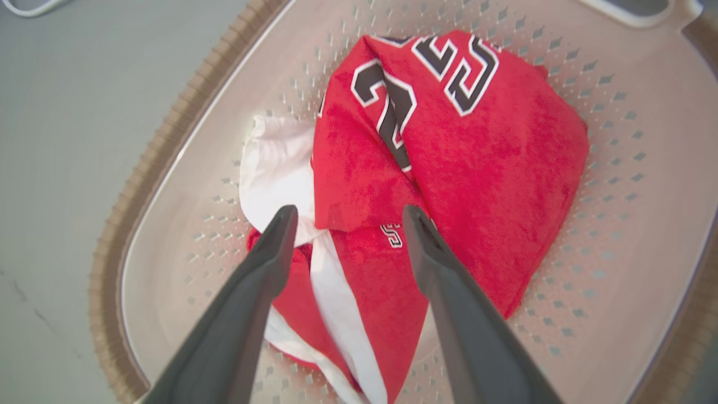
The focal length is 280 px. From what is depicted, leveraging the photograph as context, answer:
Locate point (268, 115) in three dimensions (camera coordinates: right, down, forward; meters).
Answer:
(-0.061, -0.053, 0.183)

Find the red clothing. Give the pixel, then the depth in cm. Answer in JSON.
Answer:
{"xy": [477, 157], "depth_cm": 17.5}

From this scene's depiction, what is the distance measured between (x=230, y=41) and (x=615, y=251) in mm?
229

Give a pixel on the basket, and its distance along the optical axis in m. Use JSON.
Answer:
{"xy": [163, 142], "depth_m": 0.135}

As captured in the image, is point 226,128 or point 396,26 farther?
point 396,26

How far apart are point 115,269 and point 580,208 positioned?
271mm

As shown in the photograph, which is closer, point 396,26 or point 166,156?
point 166,156

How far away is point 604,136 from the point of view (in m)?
0.17

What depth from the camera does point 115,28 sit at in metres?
0.32

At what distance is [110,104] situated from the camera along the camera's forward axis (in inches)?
12.15

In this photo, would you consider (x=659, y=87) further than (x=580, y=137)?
No

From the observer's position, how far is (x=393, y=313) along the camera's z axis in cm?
19.0

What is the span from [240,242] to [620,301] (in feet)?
0.80

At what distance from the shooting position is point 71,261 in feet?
0.95

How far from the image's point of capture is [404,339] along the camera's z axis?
7.51 inches

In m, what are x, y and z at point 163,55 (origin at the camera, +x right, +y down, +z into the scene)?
(-0.230, -0.163, 0.313)

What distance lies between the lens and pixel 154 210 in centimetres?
14.2

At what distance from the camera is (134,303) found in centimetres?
13.5
